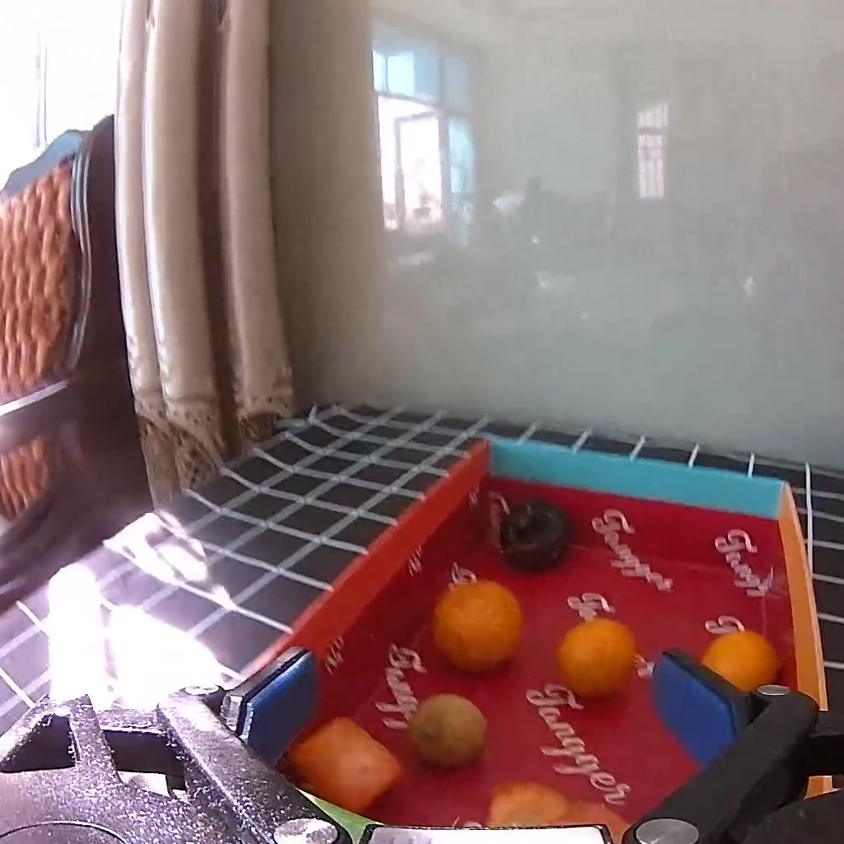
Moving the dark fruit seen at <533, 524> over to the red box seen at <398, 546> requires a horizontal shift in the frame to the left.
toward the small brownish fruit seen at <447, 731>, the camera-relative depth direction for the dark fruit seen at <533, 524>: closer
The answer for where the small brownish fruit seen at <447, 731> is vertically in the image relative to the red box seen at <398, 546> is down.
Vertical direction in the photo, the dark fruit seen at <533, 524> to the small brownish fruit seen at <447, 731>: down.
